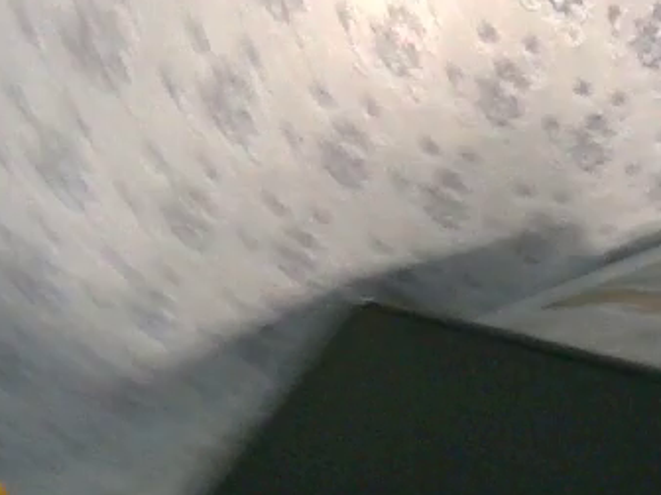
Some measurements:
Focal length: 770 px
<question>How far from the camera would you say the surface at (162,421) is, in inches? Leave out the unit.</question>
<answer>24.4</answer>
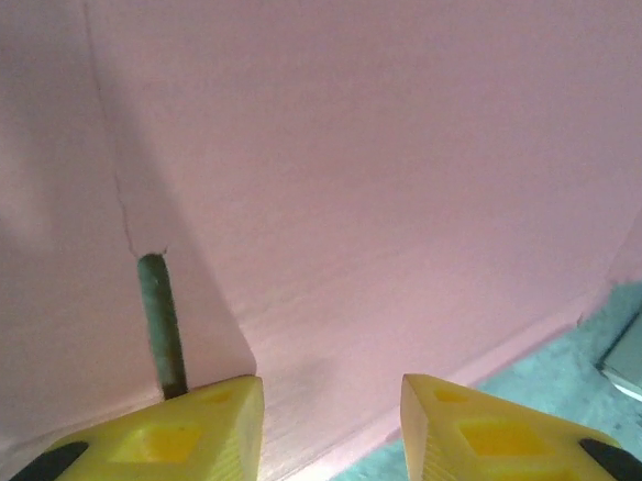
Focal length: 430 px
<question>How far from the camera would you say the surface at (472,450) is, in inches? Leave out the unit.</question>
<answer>2.4</answer>
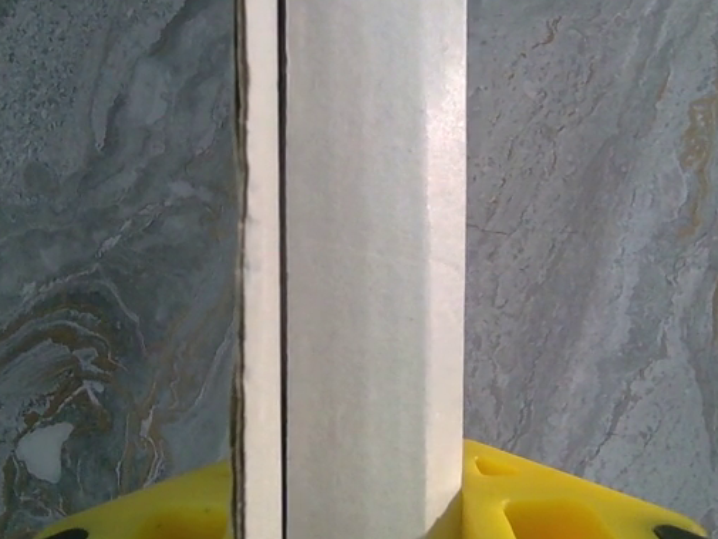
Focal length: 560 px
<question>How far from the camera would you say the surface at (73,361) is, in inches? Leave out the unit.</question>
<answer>7.8</answer>
